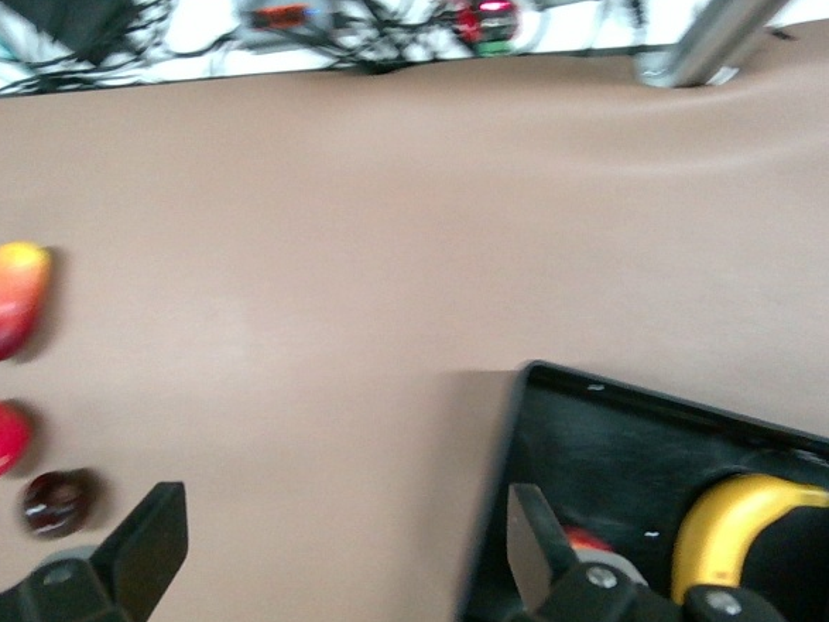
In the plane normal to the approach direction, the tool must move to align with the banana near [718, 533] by 27.8 centimetres to the right and 14.2 centimetres down.
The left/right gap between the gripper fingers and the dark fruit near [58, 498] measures 28.0 centimetres to the left.
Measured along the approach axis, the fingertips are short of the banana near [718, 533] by 25.7 centimetres.
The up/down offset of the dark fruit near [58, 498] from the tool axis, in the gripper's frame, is 13.8 centimetres down.
